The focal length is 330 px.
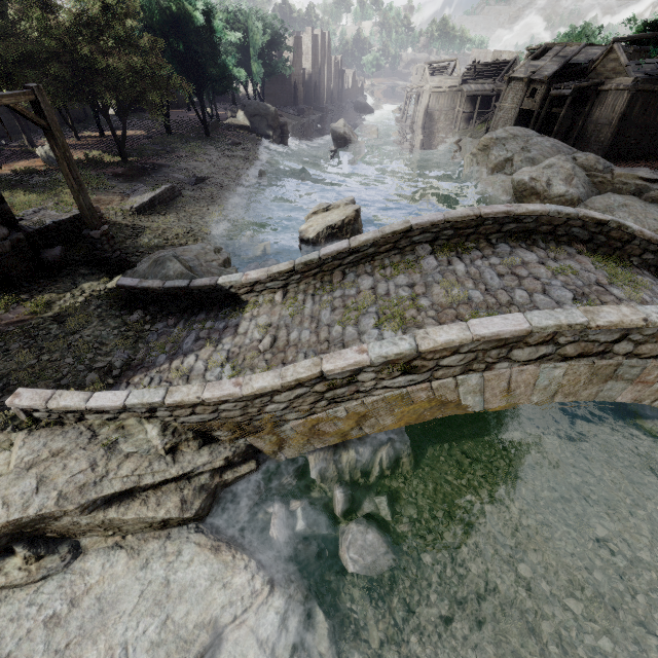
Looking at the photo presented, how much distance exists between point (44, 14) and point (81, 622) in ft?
73.9

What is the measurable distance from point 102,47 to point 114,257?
13.8 meters

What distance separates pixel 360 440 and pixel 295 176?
25035 millimetres

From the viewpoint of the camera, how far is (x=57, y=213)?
12219mm

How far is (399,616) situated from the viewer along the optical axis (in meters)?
5.73

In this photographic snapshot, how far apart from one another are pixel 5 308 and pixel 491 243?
40.3 feet

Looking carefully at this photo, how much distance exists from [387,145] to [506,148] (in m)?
22.5

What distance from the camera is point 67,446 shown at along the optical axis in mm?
5484

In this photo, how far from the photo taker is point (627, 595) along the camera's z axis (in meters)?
6.03

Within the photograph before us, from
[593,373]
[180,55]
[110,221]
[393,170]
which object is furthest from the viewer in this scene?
[393,170]

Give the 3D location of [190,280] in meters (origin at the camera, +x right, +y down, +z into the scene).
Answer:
(-3.81, -1.35, 9.06)

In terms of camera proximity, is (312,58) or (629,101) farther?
(312,58)

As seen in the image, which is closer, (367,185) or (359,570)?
(359,570)

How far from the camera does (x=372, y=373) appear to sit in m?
5.01

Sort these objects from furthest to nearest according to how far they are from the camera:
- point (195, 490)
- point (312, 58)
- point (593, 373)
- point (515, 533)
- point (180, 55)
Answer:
point (312, 58)
point (180, 55)
point (515, 533)
point (195, 490)
point (593, 373)

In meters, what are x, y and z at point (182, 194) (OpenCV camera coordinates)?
(-8.07, -7.39, 18.12)

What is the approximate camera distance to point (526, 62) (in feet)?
126

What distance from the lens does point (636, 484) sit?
24.8ft

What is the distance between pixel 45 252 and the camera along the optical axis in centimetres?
999

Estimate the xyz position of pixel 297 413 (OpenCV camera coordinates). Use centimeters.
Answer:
(-55, 148, 574)

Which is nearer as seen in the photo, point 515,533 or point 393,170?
point 515,533

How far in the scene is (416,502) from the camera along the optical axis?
23.8ft

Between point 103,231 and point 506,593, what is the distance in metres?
13.6
